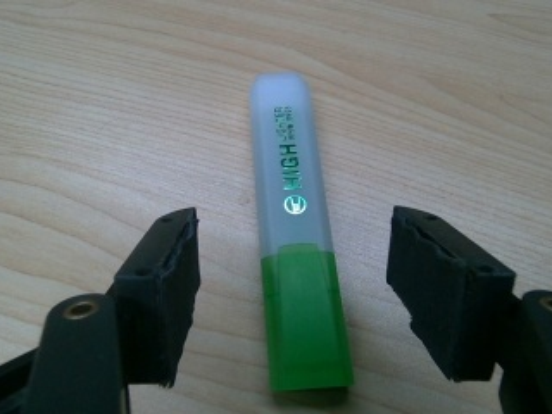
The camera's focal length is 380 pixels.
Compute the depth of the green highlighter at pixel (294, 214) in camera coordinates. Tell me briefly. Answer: The green highlighter at pixel (294, 214) has a depth from the camera of 0.12 metres.
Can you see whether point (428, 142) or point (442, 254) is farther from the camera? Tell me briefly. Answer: Comparing how far point (428, 142) and point (442, 254) are from the camera, the farther is point (428, 142).
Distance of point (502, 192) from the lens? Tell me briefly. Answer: Looking through the camera, point (502, 192) is about 0.14 metres away.
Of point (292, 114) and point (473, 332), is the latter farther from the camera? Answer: Nope
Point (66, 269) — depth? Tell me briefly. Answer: Looking through the camera, point (66, 269) is about 0.13 metres away.
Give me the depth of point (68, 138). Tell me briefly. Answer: Point (68, 138) lies at roughly 0.16 metres from the camera.
